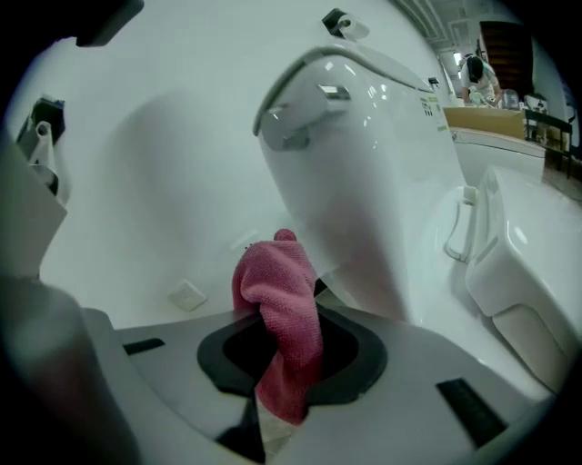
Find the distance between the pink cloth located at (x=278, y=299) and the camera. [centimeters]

The depth is 8 cm.

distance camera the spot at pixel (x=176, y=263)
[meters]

0.30 m from the camera.

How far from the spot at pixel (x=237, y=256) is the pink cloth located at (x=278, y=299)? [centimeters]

Looks like 32 cm.

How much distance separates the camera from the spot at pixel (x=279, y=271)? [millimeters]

Somewhere near 91 mm.

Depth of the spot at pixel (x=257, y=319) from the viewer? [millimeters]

Roughly 73 mm.

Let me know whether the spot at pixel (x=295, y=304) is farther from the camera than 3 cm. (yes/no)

yes

